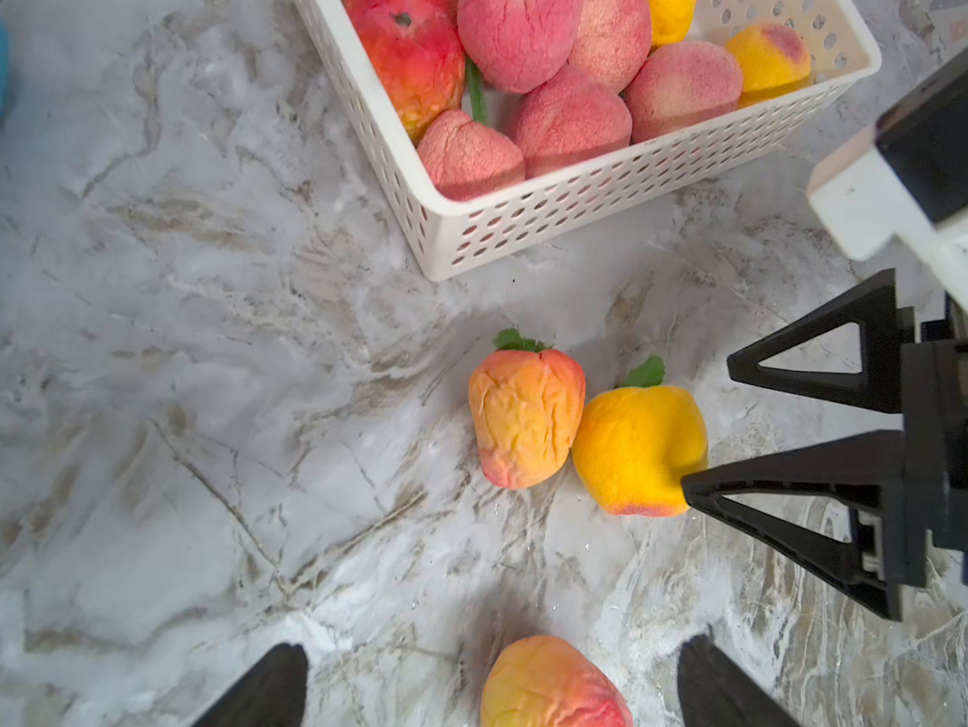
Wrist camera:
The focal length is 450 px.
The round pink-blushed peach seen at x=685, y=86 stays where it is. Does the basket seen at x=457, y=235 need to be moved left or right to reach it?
right
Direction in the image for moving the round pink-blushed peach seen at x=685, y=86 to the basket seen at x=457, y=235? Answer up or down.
down
